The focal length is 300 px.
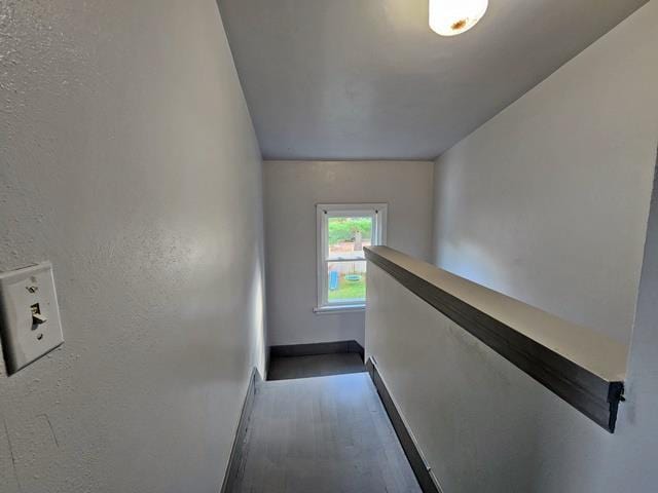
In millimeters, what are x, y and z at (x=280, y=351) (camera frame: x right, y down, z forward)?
(-618, 1334, 3842)

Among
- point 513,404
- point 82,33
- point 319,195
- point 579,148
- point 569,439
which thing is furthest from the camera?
point 319,195

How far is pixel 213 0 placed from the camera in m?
1.33

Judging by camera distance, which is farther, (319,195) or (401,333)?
(319,195)

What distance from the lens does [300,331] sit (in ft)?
12.7

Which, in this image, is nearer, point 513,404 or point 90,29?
point 90,29

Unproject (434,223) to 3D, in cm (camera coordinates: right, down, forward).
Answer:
(133, -29, 382)

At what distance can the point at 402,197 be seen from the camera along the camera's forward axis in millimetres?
3783

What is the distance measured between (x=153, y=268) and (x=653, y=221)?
910mm

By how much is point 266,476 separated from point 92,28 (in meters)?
1.82

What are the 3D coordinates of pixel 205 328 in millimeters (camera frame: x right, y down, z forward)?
(-447, 295, 1096)

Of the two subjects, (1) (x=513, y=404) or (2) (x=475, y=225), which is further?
(2) (x=475, y=225)

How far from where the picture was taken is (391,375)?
6.09 feet

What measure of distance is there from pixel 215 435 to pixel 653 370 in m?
1.32

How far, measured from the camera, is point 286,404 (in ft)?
7.02

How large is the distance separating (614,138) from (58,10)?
2310mm

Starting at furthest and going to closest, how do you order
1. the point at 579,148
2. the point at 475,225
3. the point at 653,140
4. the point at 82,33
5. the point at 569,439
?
the point at 475,225 → the point at 579,148 → the point at 653,140 → the point at 569,439 → the point at 82,33

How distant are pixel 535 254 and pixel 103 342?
259 cm

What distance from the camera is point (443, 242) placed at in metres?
3.60

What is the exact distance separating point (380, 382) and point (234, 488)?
3.40 feet

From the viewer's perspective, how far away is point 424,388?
136 cm

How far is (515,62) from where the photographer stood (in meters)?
1.93

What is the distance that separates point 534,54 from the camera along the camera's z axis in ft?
6.13
